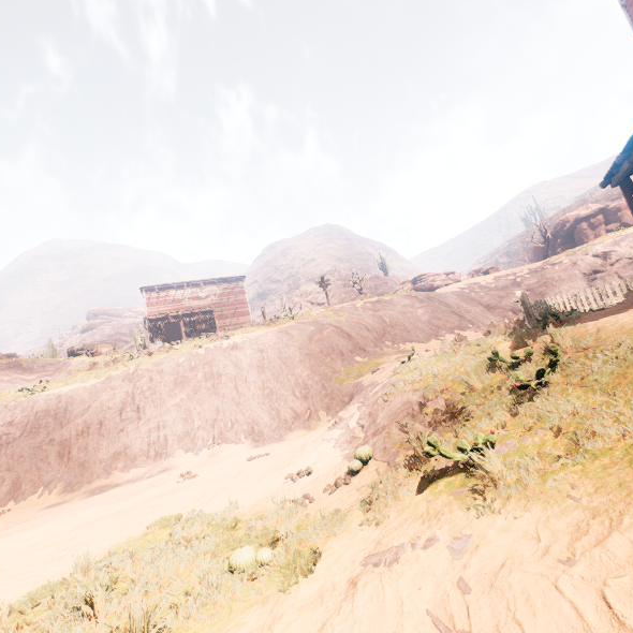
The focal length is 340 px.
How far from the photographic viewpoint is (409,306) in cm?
2378

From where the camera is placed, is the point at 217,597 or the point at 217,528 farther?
the point at 217,528

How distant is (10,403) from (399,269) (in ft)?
217

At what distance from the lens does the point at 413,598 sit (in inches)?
99.5

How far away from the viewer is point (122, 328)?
208ft

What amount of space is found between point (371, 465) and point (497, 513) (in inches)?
144

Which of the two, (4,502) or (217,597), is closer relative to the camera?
(217,597)

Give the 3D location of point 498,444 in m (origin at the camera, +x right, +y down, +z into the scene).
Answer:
(2.11, 1.48, 4.02)

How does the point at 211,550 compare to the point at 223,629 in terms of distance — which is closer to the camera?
the point at 223,629

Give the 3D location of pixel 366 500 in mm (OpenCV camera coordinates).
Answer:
(685, 2511, 4778)

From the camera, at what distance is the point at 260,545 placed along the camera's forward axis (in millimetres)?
5005

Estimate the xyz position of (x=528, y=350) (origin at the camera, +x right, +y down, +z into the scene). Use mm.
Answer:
(3613, 566, 5859)

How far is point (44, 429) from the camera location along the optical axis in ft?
51.5

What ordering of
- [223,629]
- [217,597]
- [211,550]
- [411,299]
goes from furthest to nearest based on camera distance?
[411,299] → [211,550] → [217,597] → [223,629]

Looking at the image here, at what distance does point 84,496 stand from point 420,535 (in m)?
13.9

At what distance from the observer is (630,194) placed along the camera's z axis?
1077 cm

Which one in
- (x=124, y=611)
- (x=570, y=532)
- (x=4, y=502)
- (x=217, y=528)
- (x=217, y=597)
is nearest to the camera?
(x=570, y=532)

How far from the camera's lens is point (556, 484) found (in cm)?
272

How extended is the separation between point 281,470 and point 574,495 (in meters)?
7.34

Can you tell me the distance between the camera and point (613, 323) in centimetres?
534

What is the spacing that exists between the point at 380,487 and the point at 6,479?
16840mm

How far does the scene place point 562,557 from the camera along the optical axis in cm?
212

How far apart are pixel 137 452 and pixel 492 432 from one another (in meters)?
15.6
